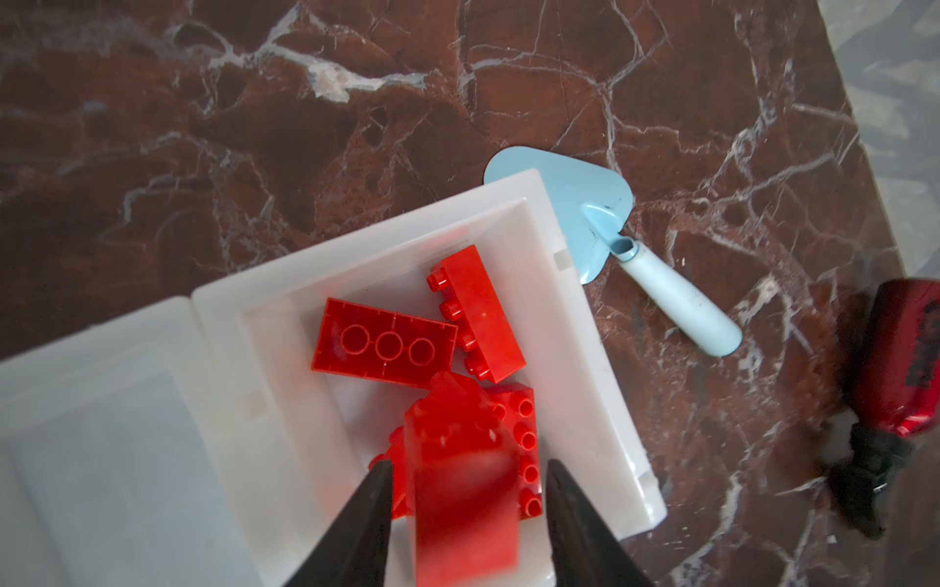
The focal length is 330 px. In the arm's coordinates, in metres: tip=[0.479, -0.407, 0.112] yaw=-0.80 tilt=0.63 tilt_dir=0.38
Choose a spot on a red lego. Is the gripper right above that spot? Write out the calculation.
Red lego: at (458, 278)
Spot straight below the gripper: (465, 482)
Offset right in the image ≈ 0.012 m, after correcting for the viewing angle (in raw pixels, the point is left of the landing spot)
Offset up in the image ≈ 0.065 m
Image right, in the arm's axes = (cos(yaw), sin(yaw)) = (cos(-0.80), sin(-0.80)) = (0.697, -0.717)
Image up, in the arm's axes = (-sin(yaw), cos(yaw)) = (0.717, 0.697)
Move = offset right · image right + offset up · image up = 0.012 · (0.697, -0.717) + 0.065 · (0.717, 0.697) = (0.055, 0.037) m
Target = tip + move = (0.479, -0.407) + (0.055, 0.037) = (0.534, -0.370) m
Distance to move = √(0.055² + 0.037²) = 0.066 m
Lined up (within 0.02 m)? 0.066 ≥ 0.02, so no
